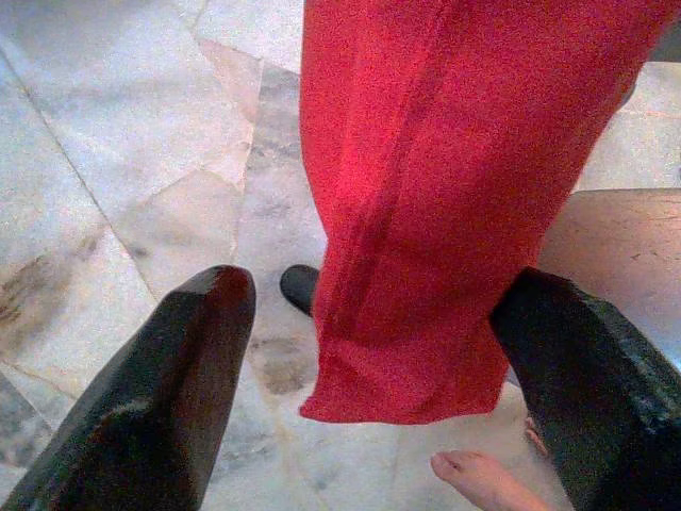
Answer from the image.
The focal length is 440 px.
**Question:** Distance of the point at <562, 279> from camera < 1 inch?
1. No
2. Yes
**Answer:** 1. No

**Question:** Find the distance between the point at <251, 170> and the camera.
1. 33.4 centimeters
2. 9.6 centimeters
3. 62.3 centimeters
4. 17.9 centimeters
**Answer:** 3. 62.3 centimeters

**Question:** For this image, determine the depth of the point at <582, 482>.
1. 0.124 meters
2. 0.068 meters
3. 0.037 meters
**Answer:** 2. 0.068 meters

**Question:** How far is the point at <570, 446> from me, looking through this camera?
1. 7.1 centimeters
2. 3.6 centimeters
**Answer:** 1. 7.1 centimeters

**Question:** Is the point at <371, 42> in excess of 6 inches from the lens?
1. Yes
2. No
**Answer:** 2. No

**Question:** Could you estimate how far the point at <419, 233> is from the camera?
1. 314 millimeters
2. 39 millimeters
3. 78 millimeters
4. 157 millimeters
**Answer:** 3. 78 millimeters

